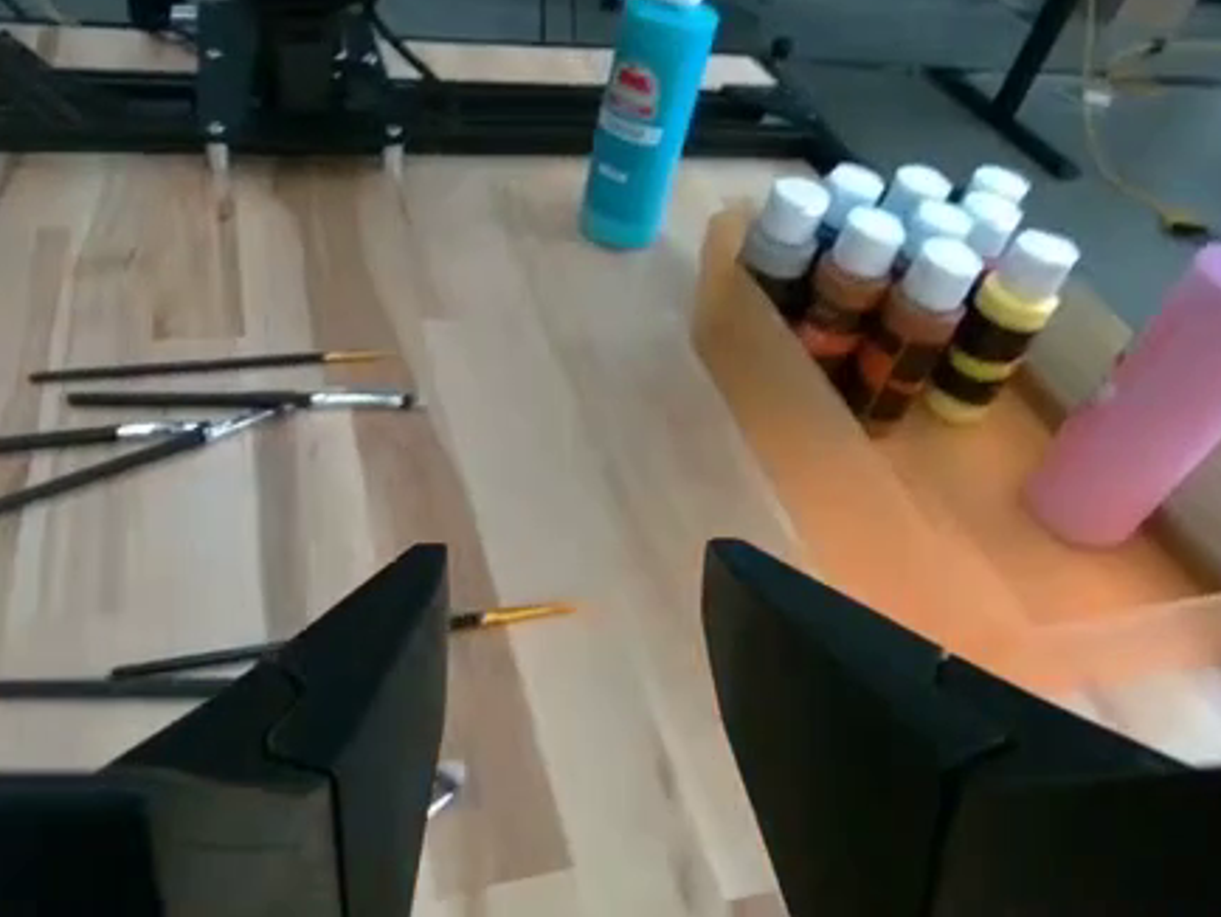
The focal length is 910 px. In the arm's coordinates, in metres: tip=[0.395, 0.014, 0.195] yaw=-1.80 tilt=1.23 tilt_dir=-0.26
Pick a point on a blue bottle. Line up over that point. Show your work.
Blue bottle: pixel (651, 111)
Where the gripper would land: below the image
Gap right in the image: about 0.076 m
Gap up in the image: about 0.409 m
Image right, in the arm's axes = (cos(yaw), sin(yaw)) = (cos(-1.80), sin(-1.80)) = (-0.227, -0.974)
Image up, in the arm's axes = (-sin(yaw), cos(yaw)) = (0.974, -0.227)
Move = gap right * image right + gap up * image up = 0.076 * (-0.227, -0.974) + 0.409 * (0.974, -0.227) = (0.381, -0.167) m
New position = tip + move = (0.395, 0.014) + (0.381, -0.167) = (0.776, -0.153) m
Distance to move = sqrt(0.381^2 + (-0.167)^2) = 0.416 m
Lined up before moving (within 0.02 m)? 0.416 >= 0.02, so no
